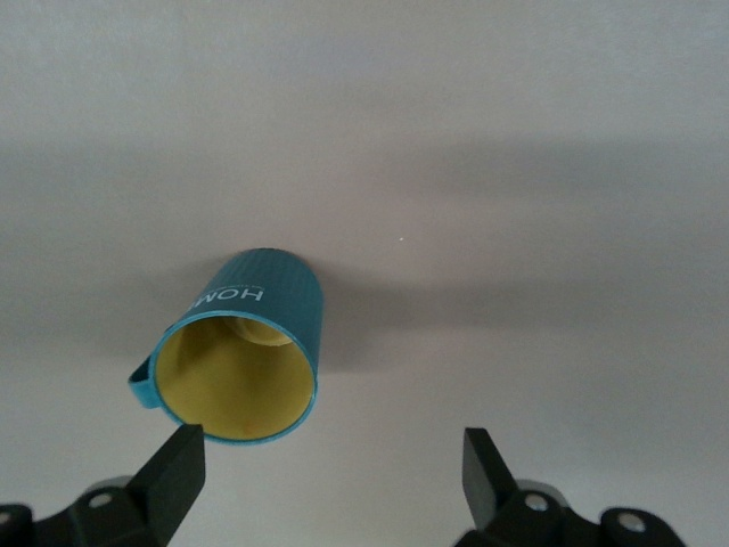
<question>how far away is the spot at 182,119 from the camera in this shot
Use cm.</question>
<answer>25.6 cm</answer>
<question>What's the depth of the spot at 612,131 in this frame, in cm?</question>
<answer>26.5 cm</answer>
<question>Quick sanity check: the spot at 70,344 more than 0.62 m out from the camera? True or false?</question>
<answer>False</answer>
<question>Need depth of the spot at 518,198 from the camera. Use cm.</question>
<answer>28.0 cm</answer>
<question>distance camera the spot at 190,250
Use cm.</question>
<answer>28.8 cm</answer>
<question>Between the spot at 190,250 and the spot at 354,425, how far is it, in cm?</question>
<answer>18.2 cm</answer>
